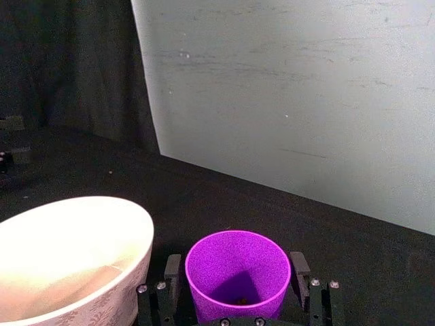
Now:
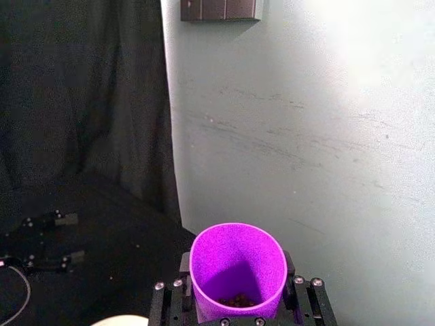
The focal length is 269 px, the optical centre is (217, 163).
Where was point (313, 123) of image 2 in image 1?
[301, 28]
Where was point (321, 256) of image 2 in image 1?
[323, 184]
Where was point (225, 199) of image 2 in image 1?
[212, 145]
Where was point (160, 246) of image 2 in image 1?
[138, 170]
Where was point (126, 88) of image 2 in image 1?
[87, 26]
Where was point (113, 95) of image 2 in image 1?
[72, 34]
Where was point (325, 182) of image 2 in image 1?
[320, 95]
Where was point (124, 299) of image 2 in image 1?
hidden
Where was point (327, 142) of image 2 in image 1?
[319, 46]
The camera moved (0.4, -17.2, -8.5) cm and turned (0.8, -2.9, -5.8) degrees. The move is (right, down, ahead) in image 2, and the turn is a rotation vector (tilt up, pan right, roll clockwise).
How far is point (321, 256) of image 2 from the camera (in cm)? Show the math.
In image 1: (323, 184)
Lens distortion: small
Corrected for the turn = (323, 184) rotated by (-0.8, 2.9, 5.8) degrees = (336, 200)
Disparity in y = 200 - 256 = -56 px
Pixels from centre = 200 - 163 = 37 px
Depth = (focal length · move down - pixels from centre · move ahead) / disparity = (269 · (-17.2) - 37 · (-8.5)) / (-56) = (-4626.8 - (-314.5)) / (-56) = -4312.3 / (-56) = 77.0 cm
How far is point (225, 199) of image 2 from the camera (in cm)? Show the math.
In image 1: (212, 145)
Lens distortion: small
Corrected for the turn = (212, 145) rotated by (-0.8, 2.9, 5.8) degrees = (227, 149)
Disparity in y = 149 - 199 = -50 px
Pixels from centre = 149 - 163 = -14 px
Depth = (focal length · move down - pixels from centre · move ahead) / disparity = (269 · (-17.2) - (-14) · (-8.5)) / (-50) = (-4626.8 - 119) / (-50) = -4745.8 / (-50) = 94.9 cm
